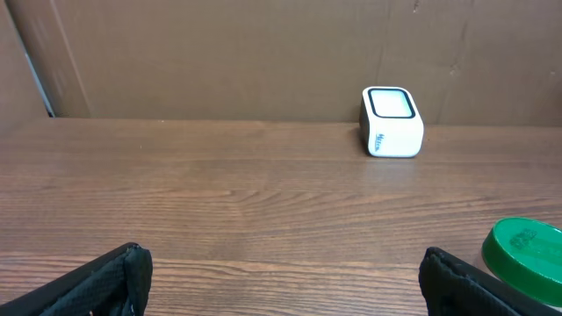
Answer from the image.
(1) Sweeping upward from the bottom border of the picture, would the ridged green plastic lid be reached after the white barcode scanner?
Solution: no
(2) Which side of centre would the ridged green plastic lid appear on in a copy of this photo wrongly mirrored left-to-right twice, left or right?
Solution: right
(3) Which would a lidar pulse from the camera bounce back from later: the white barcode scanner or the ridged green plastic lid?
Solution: the white barcode scanner
